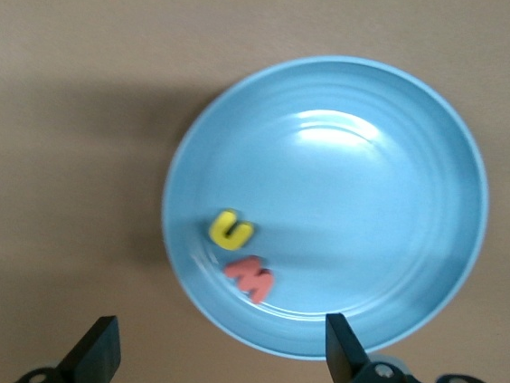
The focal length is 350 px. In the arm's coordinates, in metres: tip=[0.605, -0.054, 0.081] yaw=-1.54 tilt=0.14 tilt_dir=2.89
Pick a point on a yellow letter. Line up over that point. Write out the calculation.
Yellow letter: at (231, 229)
Going straight down, the gripper lands at: (233, 252)
Gap right in the picture ≈ -0.002 m
Gap up in the picture ≈ 0.015 m
Picture right, in the arm's axes = (cos(yaw), sin(yaw)) = (cos(-1.54), sin(-1.54)) = (0.031, -1.000)
Picture up, in the arm's axes = (-sin(yaw), cos(yaw)) = (1.000, 0.031)
Move = gap right × picture right + gap up × picture up = -0.002 × (0.031, -1.000) + 0.015 × (1.000, 0.031) = (0.015, 0.002) m
Target = tip + move = (0.605, -0.054) + (0.015, 0.002) = (0.620, -0.052) m
Length of the move = √(0.015² + 0.002²) = 0.015 m
Already lined up (within 0.02 m)? 0.015 < 0.02, so yes
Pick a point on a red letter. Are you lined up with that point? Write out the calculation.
Red letter: at (252, 276)
Going straight down, the gripper lands at: (233, 252)
Gap right in the picture ≈ 0.012 m
Gap up in the picture ≈ -0.018 m
Picture right, in the arm's axes = (cos(yaw), sin(yaw)) = (cos(-1.54), sin(-1.54)) = (0.031, -1.000)
Picture up, in the arm's axes = (-sin(yaw), cos(yaw)) = (1.000, 0.031)
Move = gap right × picture right + gap up × picture up = 0.012 × (0.031, -1.000) + (-0.018) × (1.000, 0.031) = (-0.018, -0.013) m
Target = tip + move = (0.605, -0.054) + (-0.018, -0.013) = (0.587, -0.067) m
Length of the move = √((-0.018)² + (-0.013)²) = 0.022 m
Lined up (within 0.02 m)? 0.022 ≥ 0.02, so no
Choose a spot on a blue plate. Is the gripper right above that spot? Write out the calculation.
Blue plate: at (389, 199)
Going straight down, the gripper lands at: (233, 252)
Gap right in the picture ≈ 0.102 m
Gap up in the picture ≈ 0.035 m
Picture right, in the arm's axes = (cos(yaw), sin(yaw)) = (cos(-1.54), sin(-1.54)) = (0.031, -1.000)
Picture up, in the arm's axes = (-sin(yaw), cos(yaw)) = (1.000, 0.031)
Move = gap right × picture right + gap up × picture up = 0.102 × (0.031, -1.000) + 0.035 × (1.000, 0.031) = (0.038, -0.101) m
Target = tip + move = (0.605, -0.054) + (0.038, -0.101) = (0.643, -0.155) m
Length of the move = √(0.038² + (-0.101)²) = 0.108 m
Lined up (within 0.02 m)? 0.108 ≥ 0.02, so no
